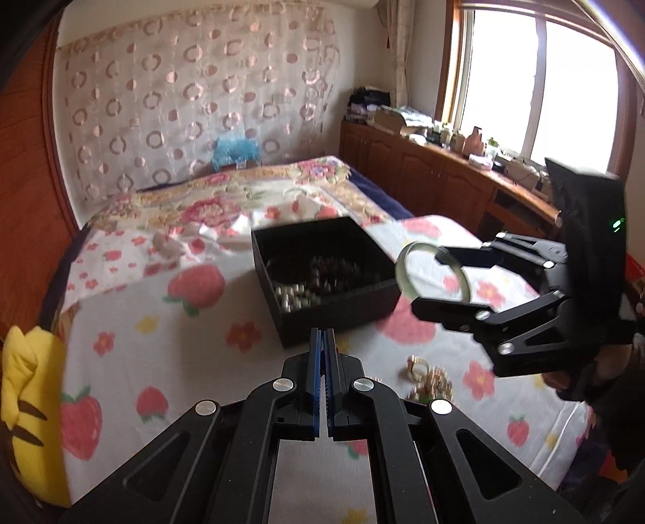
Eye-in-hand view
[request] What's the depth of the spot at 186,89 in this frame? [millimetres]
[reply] About 1214 mm.
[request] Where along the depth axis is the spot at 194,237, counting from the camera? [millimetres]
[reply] About 769 mm.
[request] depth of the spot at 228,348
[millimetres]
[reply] About 218 mm.
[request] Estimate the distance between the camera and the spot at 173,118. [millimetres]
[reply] About 1310 mm.
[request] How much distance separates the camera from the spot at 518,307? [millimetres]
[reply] About 111 mm.
